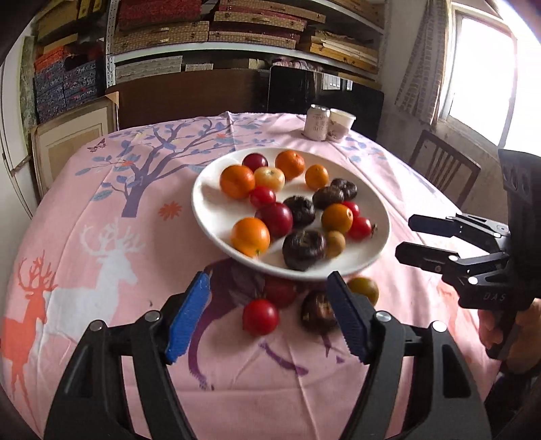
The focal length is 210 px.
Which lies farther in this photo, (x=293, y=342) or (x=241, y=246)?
(x=241, y=246)

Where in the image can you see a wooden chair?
(443, 166)

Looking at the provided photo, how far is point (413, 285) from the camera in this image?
205 mm

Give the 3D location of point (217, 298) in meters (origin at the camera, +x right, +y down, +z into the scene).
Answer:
(-0.046, 0.069, 0.179)

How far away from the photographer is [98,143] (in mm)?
411

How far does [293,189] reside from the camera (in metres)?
0.310

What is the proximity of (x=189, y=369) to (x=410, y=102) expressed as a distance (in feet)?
5.820

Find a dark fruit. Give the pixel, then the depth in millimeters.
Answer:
(316, 311), 160 millimeters

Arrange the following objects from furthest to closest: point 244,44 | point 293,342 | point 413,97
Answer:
point 413,97 → point 244,44 → point 293,342

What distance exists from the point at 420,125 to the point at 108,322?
1779mm

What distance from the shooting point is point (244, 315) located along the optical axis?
0.151 metres

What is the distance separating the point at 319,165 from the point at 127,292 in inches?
11.93

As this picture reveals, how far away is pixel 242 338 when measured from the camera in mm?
154

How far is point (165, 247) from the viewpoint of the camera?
21.1 centimetres

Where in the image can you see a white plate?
[216, 216]

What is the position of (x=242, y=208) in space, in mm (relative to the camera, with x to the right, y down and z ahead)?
(-32, -19, 263)

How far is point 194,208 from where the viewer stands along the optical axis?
0.684 feet

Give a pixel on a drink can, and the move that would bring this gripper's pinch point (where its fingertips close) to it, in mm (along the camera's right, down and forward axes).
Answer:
(316,123), offset (127, -293, 354)

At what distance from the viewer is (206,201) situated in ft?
0.792

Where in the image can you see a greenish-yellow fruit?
(365, 289)

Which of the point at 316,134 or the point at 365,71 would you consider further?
the point at 365,71

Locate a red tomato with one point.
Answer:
(260, 317)

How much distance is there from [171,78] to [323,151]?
968 millimetres
